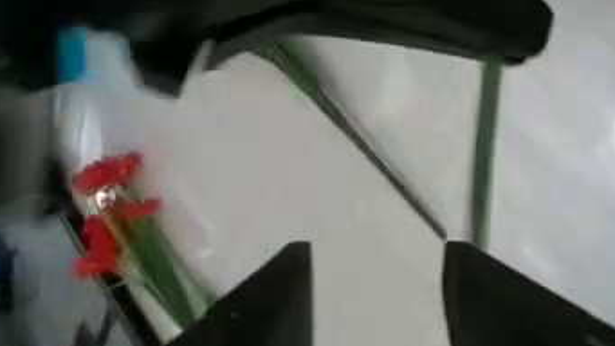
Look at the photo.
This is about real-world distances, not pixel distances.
The spot at pixel (213, 132) and the spot at pixel (587, 116) are 11.4 inches apart.
Along the camera's viewing axis, the spot at pixel (587, 116) is 10.5 inches out.
As far as I can tell, the spot at pixel (213, 132) is 18.6 inches from the camera.
Of the spot at pixel (550, 242) and the spot at pixel (11, 280), the one nearer the lens is the spot at pixel (550, 242).
The distance between the camera and the spot at pixel (460, 191) comes out to 12.7 inches.
The range from the camera to the spot at pixel (437, 190) is 13.2 inches.
